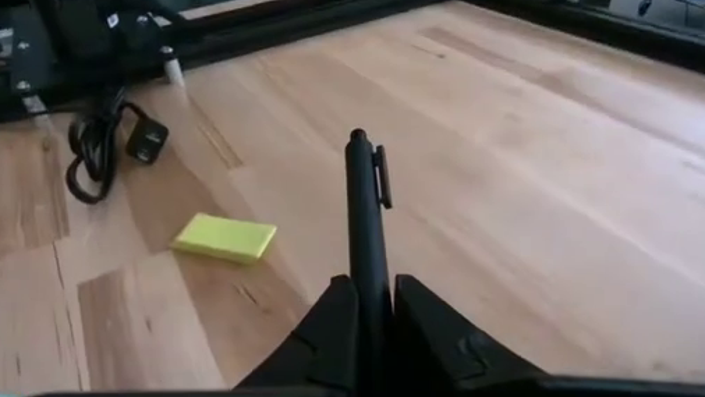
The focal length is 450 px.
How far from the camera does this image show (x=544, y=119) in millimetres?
290

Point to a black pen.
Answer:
[360,233]

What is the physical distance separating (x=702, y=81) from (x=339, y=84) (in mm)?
247

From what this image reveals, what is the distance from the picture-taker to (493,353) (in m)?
0.069

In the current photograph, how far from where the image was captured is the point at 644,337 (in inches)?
6.50

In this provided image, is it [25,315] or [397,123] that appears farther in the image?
[397,123]

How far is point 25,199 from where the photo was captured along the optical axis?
248 mm

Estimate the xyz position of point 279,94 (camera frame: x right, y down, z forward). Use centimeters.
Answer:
(-5.5, -7.8, 34.0)

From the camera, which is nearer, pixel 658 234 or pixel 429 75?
pixel 658 234

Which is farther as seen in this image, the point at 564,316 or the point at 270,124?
the point at 270,124

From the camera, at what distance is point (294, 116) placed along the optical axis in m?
0.310

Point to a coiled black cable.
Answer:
[102,144]

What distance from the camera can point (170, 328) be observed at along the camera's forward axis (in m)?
0.175

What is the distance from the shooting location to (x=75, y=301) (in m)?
0.188

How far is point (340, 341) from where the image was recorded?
0.070 metres

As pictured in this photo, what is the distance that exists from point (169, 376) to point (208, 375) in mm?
15

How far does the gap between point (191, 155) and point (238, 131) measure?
0.036 meters

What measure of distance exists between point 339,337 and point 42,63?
38.7 cm

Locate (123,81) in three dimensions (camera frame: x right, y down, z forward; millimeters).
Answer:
(-182, -93, 352)
